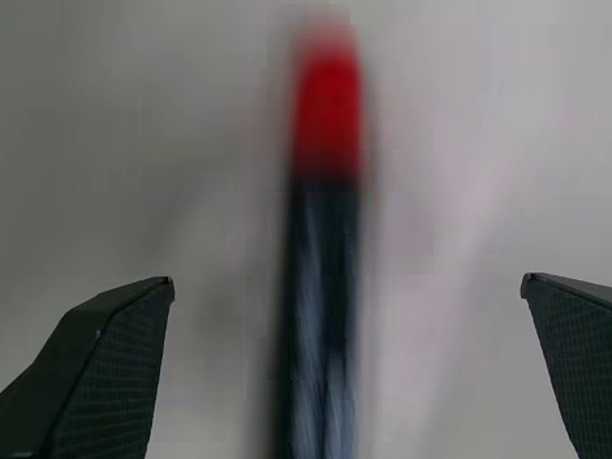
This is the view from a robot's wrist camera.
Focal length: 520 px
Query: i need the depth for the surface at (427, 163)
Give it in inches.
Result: Approximately 5.3in
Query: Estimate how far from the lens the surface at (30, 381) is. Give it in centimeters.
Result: Approximately 6.2cm
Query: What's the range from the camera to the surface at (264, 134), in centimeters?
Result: Approximately 13.0cm
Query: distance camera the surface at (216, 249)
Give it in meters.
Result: Approximately 0.121m
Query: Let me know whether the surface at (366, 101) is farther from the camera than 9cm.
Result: Yep
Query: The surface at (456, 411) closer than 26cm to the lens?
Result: Yep
